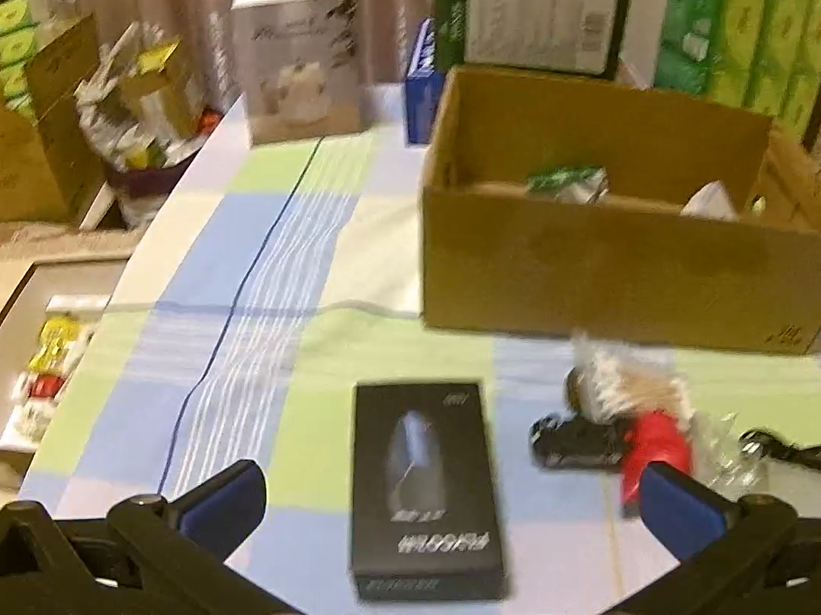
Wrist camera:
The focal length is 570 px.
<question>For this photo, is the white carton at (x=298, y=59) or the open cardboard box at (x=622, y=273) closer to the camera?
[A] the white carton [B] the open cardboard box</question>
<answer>[B]</answer>
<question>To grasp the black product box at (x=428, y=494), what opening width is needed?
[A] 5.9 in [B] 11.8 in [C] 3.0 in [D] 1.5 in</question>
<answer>[C]</answer>
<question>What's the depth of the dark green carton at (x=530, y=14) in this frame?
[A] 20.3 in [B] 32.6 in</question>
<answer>[A]</answer>
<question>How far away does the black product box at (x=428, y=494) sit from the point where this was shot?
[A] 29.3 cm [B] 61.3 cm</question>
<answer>[A]</answer>
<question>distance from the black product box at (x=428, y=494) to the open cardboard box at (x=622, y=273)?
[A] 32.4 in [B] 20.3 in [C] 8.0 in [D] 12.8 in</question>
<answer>[C]</answer>
